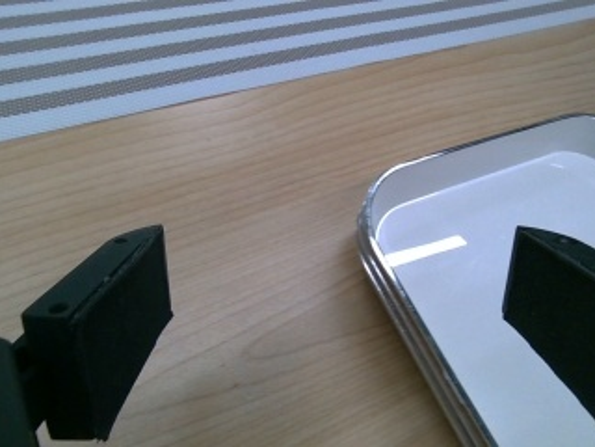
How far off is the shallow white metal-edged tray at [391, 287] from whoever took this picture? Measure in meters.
0.131 meters.

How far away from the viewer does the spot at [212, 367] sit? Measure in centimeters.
It's 13.8 centimeters away.

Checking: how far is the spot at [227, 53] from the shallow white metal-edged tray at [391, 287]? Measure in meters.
Roughly 0.167 meters.

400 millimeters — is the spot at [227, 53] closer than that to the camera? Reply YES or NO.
YES

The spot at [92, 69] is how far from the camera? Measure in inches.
I'd say 8.1 inches.

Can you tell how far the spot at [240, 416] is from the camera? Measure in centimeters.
I'd say 13.1 centimeters.

